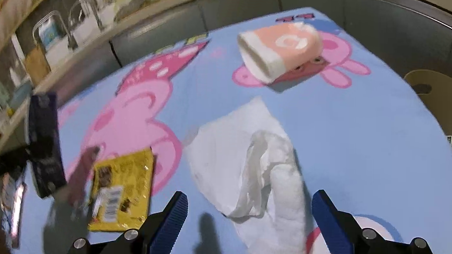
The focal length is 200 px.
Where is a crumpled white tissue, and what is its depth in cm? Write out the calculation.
Location: (257, 178)
Edge pixels: (224, 216), (301, 174)
Apparent size = √((301 − 224)² + (216 − 174)²) = 88 px
Actual size ≈ 5.5 cm
Distance = focal length × actual size ÷ apparent size = 200 × 5.5 ÷ 88 = 12.5 cm
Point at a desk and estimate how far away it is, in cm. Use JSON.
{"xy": [375, 143], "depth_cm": 13.4}
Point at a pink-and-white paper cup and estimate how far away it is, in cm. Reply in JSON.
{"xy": [279, 52], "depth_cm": 18.3}
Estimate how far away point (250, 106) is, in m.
0.172
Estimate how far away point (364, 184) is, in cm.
12.0
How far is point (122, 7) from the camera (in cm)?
79.0
